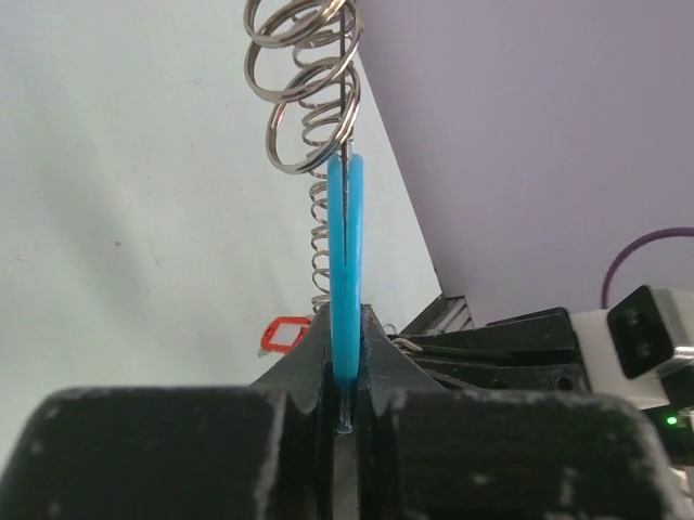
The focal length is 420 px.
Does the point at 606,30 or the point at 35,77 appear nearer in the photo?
the point at 35,77

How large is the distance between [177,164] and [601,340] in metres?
0.39

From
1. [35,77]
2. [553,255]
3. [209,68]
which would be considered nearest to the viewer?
[35,77]

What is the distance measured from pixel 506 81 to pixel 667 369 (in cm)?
61.7

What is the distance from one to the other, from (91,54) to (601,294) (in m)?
0.78

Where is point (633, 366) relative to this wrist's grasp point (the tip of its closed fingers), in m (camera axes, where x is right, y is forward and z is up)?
(0.147, 0.066, -0.035)

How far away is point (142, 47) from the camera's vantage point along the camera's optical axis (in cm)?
41.2

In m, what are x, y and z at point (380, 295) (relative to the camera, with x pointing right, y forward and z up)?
(0.044, 0.637, -0.048)

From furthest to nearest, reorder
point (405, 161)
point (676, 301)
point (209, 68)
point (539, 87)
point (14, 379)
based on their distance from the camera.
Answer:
point (405, 161) → point (539, 87) → point (209, 68) → point (14, 379) → point (676, 301)

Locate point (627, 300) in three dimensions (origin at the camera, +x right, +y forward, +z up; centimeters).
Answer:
(14.7, 22.4, -2.0)

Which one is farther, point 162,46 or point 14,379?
point 162,46

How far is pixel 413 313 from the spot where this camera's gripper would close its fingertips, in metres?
0.56

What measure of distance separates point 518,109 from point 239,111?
467 mm

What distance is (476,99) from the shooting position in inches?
28.82

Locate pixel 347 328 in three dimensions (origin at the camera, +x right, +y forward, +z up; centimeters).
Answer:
(-0.1, 9.6, -1.5)

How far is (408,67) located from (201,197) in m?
0.53

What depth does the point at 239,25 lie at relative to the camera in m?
0.52

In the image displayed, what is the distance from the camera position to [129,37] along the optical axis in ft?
1.32

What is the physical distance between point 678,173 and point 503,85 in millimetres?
293

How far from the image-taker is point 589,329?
9.19 inches

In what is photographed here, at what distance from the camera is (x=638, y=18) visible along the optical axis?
586 mm

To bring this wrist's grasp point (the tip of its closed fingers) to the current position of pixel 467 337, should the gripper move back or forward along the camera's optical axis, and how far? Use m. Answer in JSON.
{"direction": "forward", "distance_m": 0.088}

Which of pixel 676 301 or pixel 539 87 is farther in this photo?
pixel 539 87

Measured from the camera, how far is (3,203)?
29.7 centimetres

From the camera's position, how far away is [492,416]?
0.03 m

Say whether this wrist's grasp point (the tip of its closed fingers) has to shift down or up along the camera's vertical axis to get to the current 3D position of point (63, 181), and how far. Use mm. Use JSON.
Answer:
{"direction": "up", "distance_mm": 82}

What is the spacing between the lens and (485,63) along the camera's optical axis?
0.71 metres
